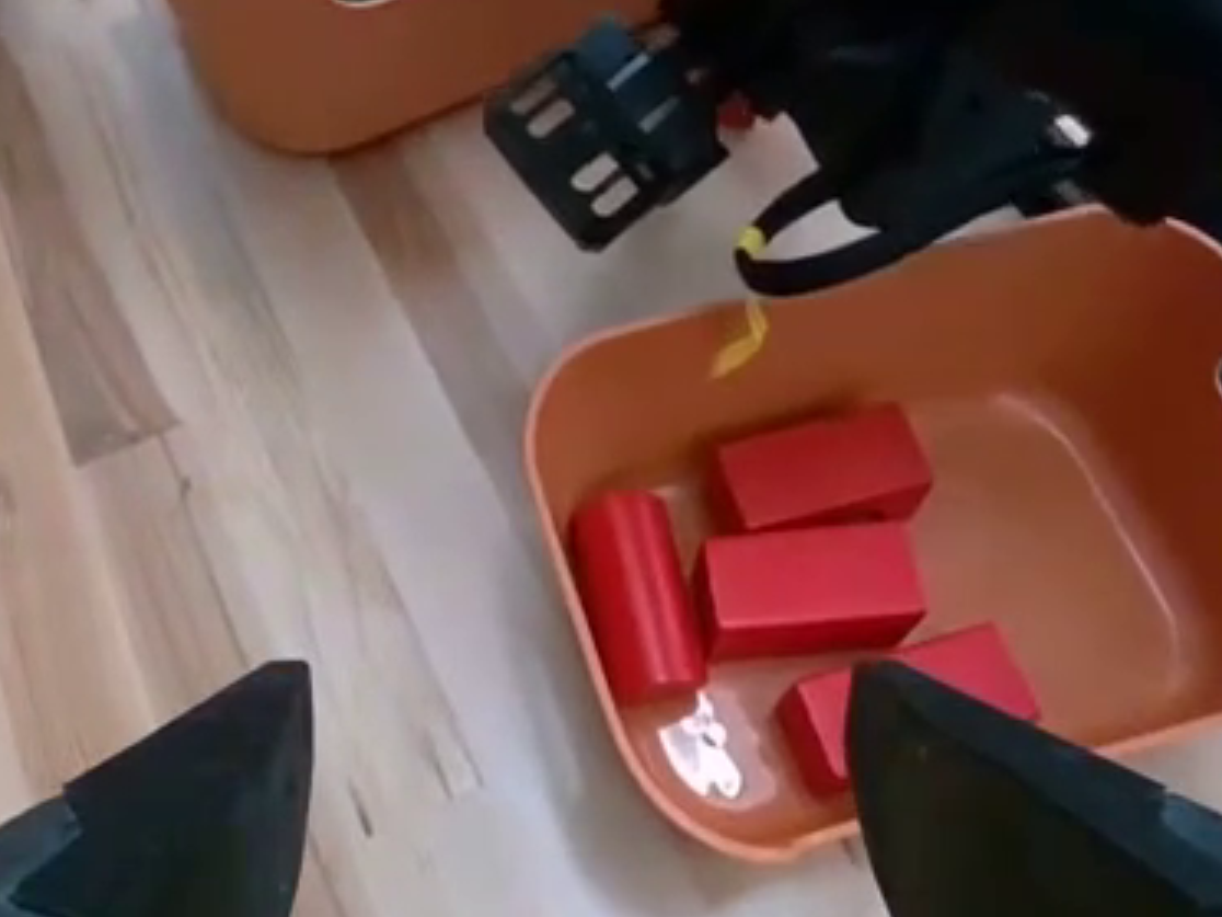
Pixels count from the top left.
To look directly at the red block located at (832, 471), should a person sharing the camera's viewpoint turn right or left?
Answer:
right
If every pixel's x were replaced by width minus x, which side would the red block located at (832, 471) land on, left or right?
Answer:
left
